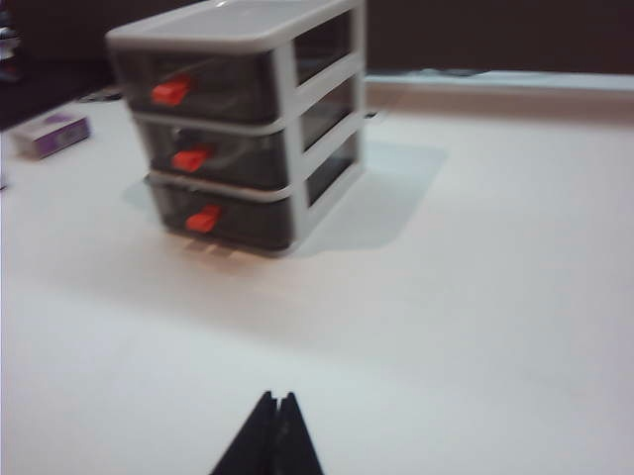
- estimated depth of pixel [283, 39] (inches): 10.7
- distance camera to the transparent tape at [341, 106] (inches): Transparent tape not visible
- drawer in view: Yep
